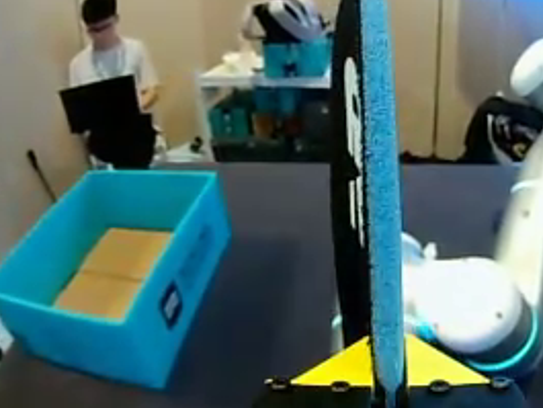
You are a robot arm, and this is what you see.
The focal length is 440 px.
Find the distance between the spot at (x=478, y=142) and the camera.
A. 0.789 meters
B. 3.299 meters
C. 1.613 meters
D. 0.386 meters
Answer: C
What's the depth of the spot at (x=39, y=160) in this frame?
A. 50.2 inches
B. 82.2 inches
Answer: B
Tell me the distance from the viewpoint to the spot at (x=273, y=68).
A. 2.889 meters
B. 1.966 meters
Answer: B
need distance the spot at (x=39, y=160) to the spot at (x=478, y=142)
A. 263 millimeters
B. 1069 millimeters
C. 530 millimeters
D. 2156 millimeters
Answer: D
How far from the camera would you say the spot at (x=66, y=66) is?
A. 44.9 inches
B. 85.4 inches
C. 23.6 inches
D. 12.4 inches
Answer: B
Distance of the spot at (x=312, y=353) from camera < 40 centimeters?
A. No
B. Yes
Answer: A
